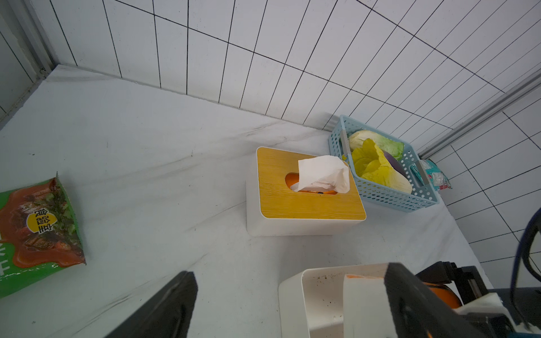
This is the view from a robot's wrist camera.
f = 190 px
### The green snack bag at (55, 241) closer than 55 cm to the fingertips?
yes

### Compute the lateral displacement of the slotted yellow wooden lid from the center of the fingertips. Reply in plain English.
0.7 cm to the right.

### Measured only along the gripper's pointing direction, how far away from the fingertips is the slotted yellow wooden lid? Reply in plain English.
18.5 cm along the approach axis.

